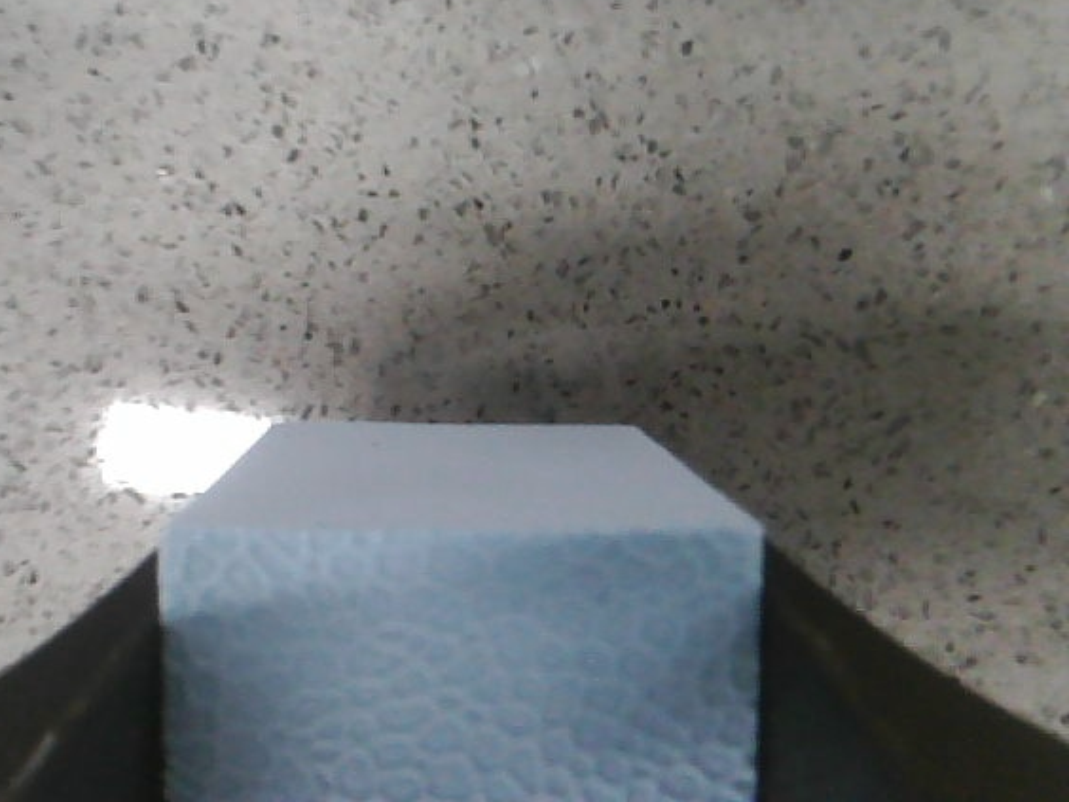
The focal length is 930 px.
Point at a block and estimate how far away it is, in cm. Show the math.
Position in the image: (459, 613)
Edges: (160, 612), (759, 612)
Size in pixels = 759 - 160 = 599 px
Actual size ≈ 5.8 cm
Depth = focal length × actual size / size in pixels = 930 × 5.8 / 599 = 9.0 cm
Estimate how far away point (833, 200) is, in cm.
16.5
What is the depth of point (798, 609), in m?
0.088
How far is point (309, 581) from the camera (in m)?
0.091
